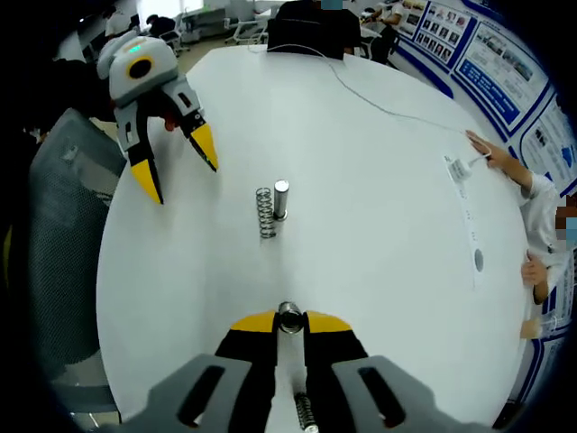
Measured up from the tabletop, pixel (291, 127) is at 0.0 inches.
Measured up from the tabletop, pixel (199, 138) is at 2.4 inches.
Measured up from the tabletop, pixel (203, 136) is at 2.4 inches.
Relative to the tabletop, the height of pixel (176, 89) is 3.7 inches.
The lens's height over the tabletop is 7.2 inches.
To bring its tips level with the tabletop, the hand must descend 1.8 inches.
